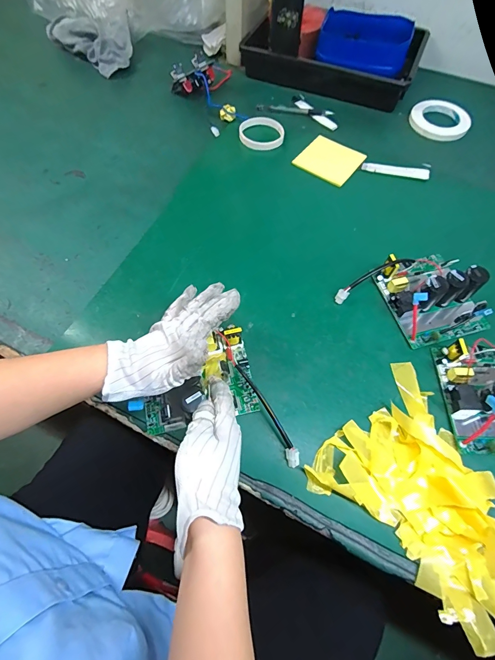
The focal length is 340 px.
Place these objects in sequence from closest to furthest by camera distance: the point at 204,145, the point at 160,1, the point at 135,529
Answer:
the point at 135,529 → the point at 204,145 → the point at 160,1

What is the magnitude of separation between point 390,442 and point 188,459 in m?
0.259

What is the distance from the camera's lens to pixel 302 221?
575mm

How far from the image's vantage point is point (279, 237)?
0.561m

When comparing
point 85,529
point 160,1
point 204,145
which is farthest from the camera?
point 160,1

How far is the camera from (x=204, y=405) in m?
0.349

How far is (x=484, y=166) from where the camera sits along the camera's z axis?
64.8cm

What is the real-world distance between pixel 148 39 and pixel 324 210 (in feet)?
2.160

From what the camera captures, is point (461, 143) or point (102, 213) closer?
point (102, 213)

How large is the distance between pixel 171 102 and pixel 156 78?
9.6 centimetres

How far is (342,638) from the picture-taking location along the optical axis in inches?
17.96

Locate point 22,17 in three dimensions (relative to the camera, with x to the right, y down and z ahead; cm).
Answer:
(-62.6, -87.1, 94.0)

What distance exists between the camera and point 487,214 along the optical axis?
23.14 inches

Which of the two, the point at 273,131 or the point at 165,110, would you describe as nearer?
the point at 273,131

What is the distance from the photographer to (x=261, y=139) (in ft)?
2.242

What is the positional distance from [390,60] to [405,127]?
153 mm

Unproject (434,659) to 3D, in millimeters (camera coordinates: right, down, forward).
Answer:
(485, 855, 875)

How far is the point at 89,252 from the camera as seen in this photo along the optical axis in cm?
54.8

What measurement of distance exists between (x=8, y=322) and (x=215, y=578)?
44.0 cm

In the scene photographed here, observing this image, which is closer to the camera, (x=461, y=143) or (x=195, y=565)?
(x=195, y=565)

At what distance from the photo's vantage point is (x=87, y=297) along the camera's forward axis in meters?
0.507

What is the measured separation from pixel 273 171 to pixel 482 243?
1.265 feet

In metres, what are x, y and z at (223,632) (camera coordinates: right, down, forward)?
(-0.017, 0.214, 0.239)
